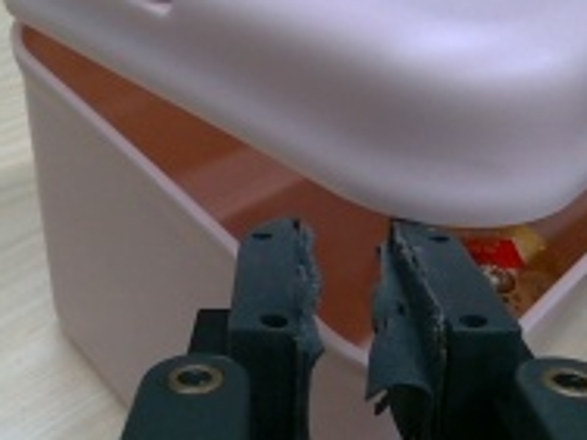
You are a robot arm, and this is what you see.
1. Depth check: which is nearer the camera, the spot at (226,7) or the spot at (160,385)?
The spot at (160,385)
2. Tell me the distance from the camera to the spot at (229,425). Use meters.
0.063m
3. Find the distance between the spot at (229,425) and the spot at (226,7). Use meters.
0.075m
4. am i right that the spot at (4,210) is further from camera than the spot at (266,282)
Yes or no?
Yes
5. From this vantage point, how far off is the spot at (195,391), in meters?
0.069m
6. Is the separation between the spot at (326,29) and the camera under 0.06m? Yes or no?
No
7. Measure how far the spot at (160,385) and the spot at (195,391) are from each other. Use meters.
0.004m
